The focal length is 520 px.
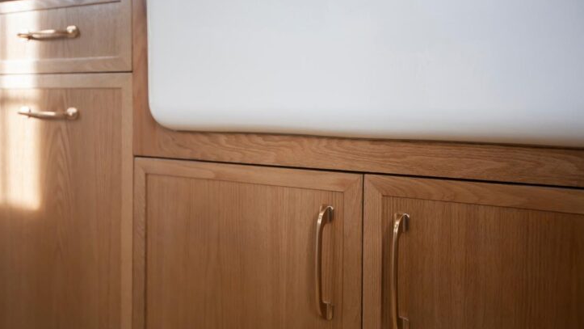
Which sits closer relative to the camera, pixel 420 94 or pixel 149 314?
pixel 420 94

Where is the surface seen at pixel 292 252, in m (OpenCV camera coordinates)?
(0.00, 0.14, 0.82)

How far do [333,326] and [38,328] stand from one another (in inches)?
26.7

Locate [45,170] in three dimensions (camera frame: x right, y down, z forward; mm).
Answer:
(-507, 13, 1069)

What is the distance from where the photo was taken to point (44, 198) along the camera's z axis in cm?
108

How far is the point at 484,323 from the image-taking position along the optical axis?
687mm

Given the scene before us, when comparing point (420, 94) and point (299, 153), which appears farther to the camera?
point (299, 153)

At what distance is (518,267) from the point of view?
0.66 m

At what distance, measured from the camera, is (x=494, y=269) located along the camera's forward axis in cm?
68

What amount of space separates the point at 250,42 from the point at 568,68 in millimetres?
442

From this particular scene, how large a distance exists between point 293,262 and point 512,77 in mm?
417

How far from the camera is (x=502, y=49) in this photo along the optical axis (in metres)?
0.63

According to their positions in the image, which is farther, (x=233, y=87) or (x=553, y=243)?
(x=233, y=87)

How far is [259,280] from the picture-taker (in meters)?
0.85

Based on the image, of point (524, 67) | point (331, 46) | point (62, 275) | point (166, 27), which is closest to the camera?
point (524, 67)

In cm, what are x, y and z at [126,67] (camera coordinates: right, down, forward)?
(-31, -18, 97)

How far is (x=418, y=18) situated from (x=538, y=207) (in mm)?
284

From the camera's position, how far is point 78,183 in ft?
3.40

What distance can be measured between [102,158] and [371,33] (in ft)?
1.92

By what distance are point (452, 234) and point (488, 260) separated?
0.06 m

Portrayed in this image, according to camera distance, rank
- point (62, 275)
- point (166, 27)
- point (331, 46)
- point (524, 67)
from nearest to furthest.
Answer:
point (524, 67), point (331, 46), point (166, 27), point (62, 275)

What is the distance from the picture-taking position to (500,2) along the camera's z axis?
2.06ft

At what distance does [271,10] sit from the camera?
786mm
